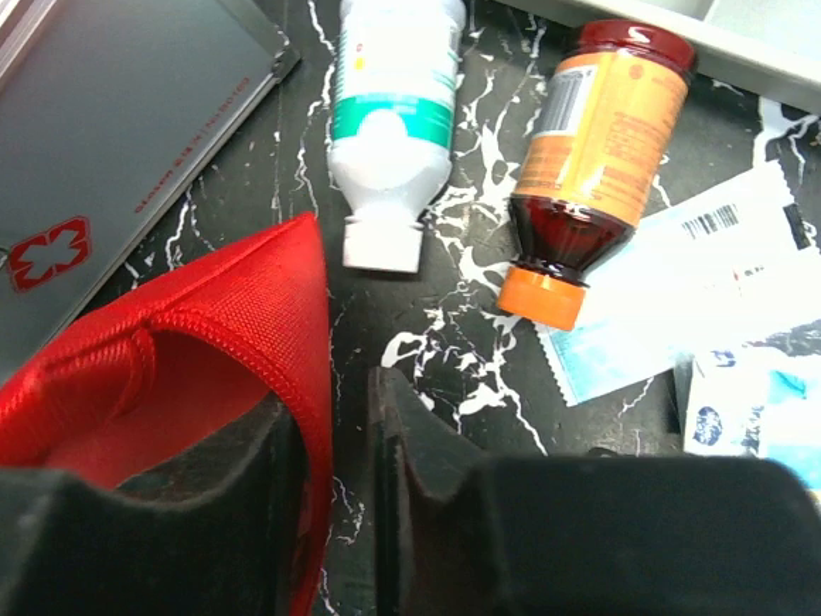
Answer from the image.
From the fingertips, how far forward (along the gripper axis) is the brown bottle at (617,89) (cm)? 8.0 centimeters
Which way should I jog the tool to line it up with the brown bottle at (617,89), left or right? Right
How far to go forward till I'm level with the white bottle at (404,20) (cm)? 11.6 centimeters
pointing line of jaws within 2 centimeters of the white bottle at (404,20) No
